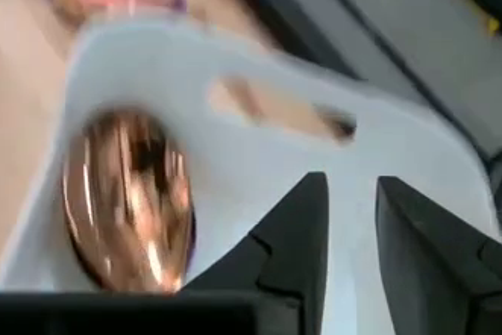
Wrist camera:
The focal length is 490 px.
[request] Are the gripper and the copper-coloured spoon seen at <128, 200> aligned to within 0.03 m?
[reply] no
[request] Give the straight-line distance between the white tray seen at <150, 62> and the tool tip. Round it.
[reply] about 0.08 m
[request] would 0.02 m of forward travel leave the gripper short of the copper-coloured spoon seen at <128, 200>
[reply] yes
